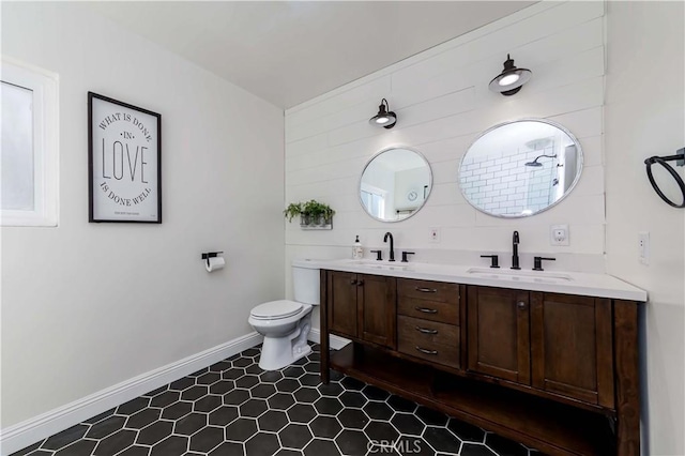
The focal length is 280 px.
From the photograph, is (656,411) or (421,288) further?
(421,288)

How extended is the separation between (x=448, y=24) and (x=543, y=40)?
1.91 ft

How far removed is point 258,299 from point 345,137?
178 centimetres

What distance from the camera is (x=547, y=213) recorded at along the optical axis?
1.69 metres

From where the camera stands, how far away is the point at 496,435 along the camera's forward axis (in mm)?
1545

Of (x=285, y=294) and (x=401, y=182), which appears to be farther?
(x=285, y=294)

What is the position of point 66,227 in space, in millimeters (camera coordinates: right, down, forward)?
(-1628, -3, 1642)

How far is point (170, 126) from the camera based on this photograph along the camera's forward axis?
2.14m

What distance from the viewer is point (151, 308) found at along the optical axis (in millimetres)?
2010

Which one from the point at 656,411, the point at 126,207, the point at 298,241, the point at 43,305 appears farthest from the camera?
the point at 298,241

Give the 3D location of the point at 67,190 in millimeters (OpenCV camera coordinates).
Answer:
(-1624, -225, 1644)

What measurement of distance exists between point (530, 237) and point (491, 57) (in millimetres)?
1227

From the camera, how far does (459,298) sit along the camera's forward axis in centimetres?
148

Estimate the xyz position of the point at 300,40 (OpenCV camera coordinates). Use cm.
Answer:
(-31, -136, 201)

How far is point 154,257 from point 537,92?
280 cm

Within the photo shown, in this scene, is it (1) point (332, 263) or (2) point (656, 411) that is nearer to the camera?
(2) point (656, 411)

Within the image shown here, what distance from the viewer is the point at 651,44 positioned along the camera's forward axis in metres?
1.02

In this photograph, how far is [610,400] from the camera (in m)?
1.14

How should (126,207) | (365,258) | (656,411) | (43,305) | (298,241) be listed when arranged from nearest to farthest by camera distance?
(656,411), (43,305), (126,207), (365,258), (298,241)

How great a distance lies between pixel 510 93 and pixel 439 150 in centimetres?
54

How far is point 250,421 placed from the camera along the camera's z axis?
1.65m

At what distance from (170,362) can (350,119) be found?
248 centimetres

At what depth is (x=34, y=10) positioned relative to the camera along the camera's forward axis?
1539mm
